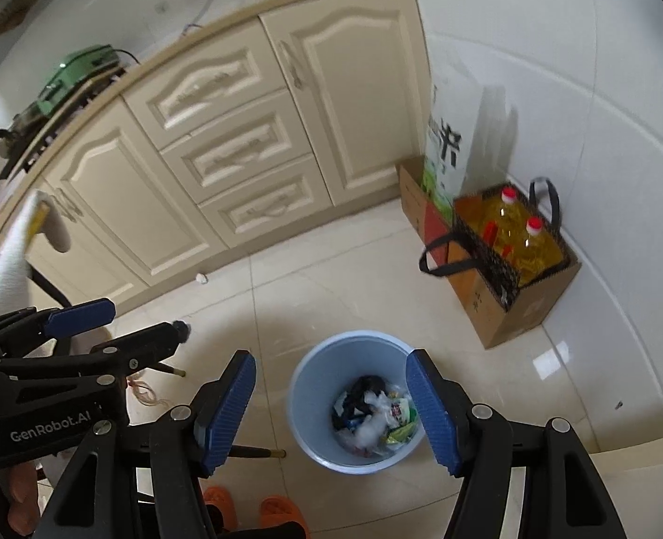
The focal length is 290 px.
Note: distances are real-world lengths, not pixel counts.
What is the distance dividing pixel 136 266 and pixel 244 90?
0.725m

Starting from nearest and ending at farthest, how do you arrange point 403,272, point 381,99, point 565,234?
1. point 565,234
2. point 381,99
3. point 403,272

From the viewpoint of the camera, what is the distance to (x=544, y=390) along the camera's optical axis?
0.526 m

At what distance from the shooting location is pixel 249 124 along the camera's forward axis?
675 millimetres

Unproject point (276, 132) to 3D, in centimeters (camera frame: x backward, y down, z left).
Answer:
(-71.4, -37.2, 14.8)

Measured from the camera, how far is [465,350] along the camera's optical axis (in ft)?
2.152

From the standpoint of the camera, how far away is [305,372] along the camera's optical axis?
484mm

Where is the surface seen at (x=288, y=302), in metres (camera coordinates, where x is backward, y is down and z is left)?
(-0.879, 0.102, 0.132)

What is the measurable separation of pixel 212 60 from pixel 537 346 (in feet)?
3.543

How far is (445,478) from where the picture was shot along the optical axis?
0.482 metres

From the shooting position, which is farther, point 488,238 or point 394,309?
point 394,309

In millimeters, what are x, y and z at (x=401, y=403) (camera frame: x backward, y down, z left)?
(-560, 285, -150)

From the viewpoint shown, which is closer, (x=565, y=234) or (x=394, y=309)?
(x=565, y=234)

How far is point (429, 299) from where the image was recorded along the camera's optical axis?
76.9 cm

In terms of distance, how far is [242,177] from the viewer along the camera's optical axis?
0.788 metres

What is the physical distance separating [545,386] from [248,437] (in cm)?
78.1

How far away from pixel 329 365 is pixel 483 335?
0.393 meters

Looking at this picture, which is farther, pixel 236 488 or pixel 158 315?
pixel 158 315

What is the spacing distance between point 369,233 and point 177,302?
2.522ft

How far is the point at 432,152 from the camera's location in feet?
2.199

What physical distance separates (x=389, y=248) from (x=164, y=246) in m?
0.760

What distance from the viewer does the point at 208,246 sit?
939 millimetres

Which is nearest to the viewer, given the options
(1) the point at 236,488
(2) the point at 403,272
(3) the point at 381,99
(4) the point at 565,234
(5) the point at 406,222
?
(4) the point at 565,234
